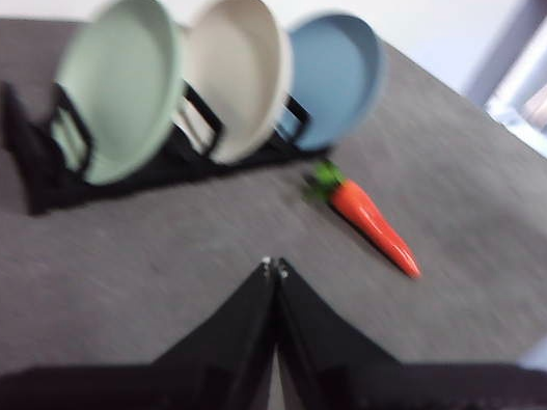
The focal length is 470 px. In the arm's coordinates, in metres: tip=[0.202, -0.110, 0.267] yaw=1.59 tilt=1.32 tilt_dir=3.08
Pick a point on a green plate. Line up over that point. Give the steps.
Green plate: pixel (119, 66)
Going straight down, the gripper lands: below the image
Offset right in the image ≈ -0.130 m
Offset up in the image ≈ 0.391 m
Image right, in the arm's axes = (cos(yaw), sin(yaw)) = (cos(1.59), sin(1.59)) = (-0.019, 1.000)
Image up, in the arm's axes = (-sin(yaw), cos(yaw)) = (-1.000, -0.019)
Move = offset right · image right + offset up · image up = -0.130 · (-0.019, 1.000) + 0.391 · (-1.000, -0.019) = (-0.389, -0.137) m
Goal = tip + move = (0.202, -0.110) + (-0.389, -0.137) = (-0.187, -0.247) m
Length of the move = √((-0.389)² + (-0.137)²) = 0.412 m
Lined up before moving (within 0.02 m)? 0.412 ≥ 0.02, so no
